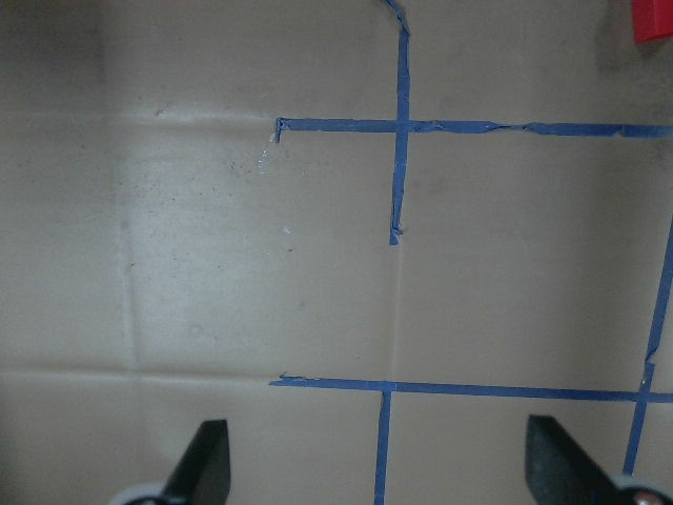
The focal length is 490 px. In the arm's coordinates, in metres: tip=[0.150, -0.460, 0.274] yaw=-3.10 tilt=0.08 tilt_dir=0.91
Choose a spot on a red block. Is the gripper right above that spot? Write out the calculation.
Red block: pixel (650, 20)
Where the gripper would land: (369, 261)
Gap right in the image ≈ 0.209 m
Gap up in the image ≈ 0.185 m
Image right, in the arm's axes = (cos(yaw), sin(yaw)) = (cos(-3.10), sin(-3.10)) = (-0.999, -0.042)
Image up, in the arm's axes = (-sin(yaw), cos(yaw)) = (0.042, -0.999)
Move = gap right × image right + gap up × image up = 0.209 × (-0.999, -0.042) + 0.185 × (0.042, -0.999) = (-0.201, -0.194) m
Goal = tip + move = (0.150, -0.460) + (-0.201, -0.194) = (-0.051, -0.654) m
Distance to move = √((-0.201)² + (-0.194)²) = 0.279 m
Lined up (within 0.02 m)? 0.279 ≥ 0.02, so no
